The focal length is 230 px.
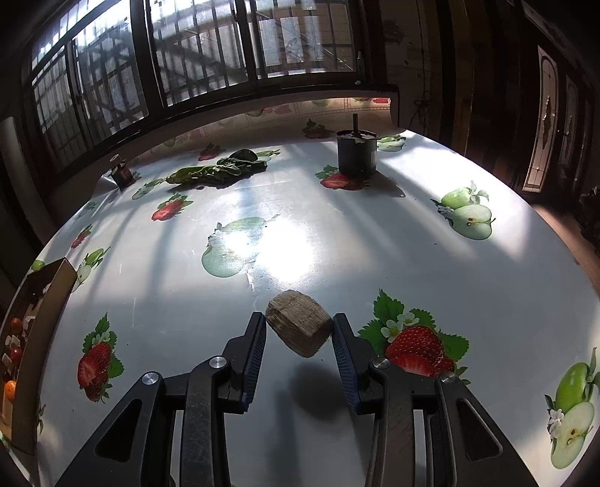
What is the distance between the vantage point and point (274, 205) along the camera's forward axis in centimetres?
27.3

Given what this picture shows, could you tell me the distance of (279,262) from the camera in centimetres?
20.2

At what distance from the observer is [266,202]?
0.282 meters

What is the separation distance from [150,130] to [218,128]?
2.803 ft

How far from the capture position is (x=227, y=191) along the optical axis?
0.321m

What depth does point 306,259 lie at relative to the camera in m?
0.199

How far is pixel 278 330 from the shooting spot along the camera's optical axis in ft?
0.364

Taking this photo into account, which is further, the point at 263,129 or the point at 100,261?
the point at 263,129

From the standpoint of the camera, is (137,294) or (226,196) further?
(226,196)

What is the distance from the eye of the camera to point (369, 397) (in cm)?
6.2

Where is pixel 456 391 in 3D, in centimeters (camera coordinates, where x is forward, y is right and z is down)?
(5.3, 5.3, 4.4)

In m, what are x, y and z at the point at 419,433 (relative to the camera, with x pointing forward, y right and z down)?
(0.088, 0.070, 0.099)

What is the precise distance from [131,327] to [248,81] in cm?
131.6

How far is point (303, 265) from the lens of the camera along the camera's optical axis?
196 millimetres

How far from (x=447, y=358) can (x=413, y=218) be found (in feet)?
0.510

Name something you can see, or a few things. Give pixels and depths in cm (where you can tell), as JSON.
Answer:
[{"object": "small dark jar", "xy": [120, 173], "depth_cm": 48.0}, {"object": "fruit-print tablecloth", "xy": [337, 243], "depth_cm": 21.0}, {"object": "box", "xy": [37, 337]}, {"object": "dark cylindrical pot", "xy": [356, 152], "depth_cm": 28.1}, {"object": "tan-brown chunk", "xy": [299, 328], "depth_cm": 10.5}]

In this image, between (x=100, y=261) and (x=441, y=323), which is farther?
(x=100, y=261)

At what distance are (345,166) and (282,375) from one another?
0.922 ft
